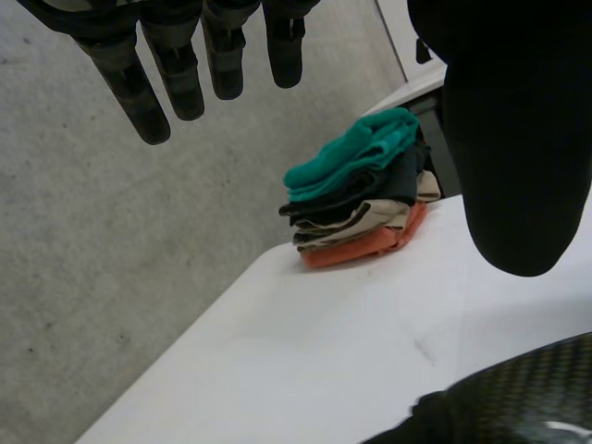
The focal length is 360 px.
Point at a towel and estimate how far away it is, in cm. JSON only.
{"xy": [379, 136], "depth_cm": 56.8}
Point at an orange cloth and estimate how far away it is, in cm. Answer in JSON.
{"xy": [385, 240], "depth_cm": 58.3}
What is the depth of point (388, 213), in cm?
57.5
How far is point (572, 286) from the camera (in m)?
0.36
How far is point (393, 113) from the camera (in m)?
0.61
